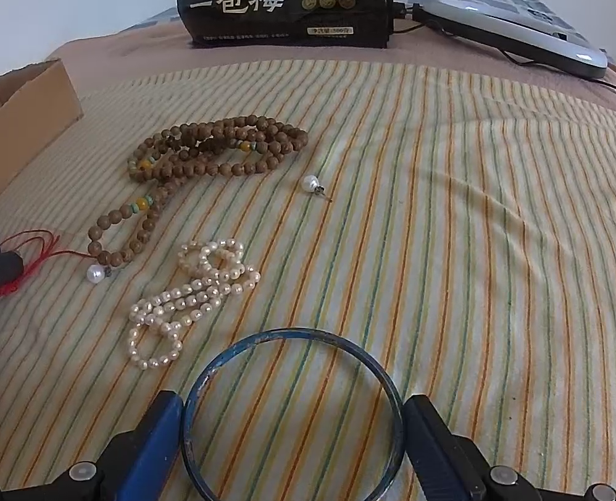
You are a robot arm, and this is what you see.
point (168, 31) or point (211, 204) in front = Point (211, 204)
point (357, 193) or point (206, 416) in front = Point (206, 416)
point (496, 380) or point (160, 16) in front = Point (496, 380)
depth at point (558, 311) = 13.0 cm
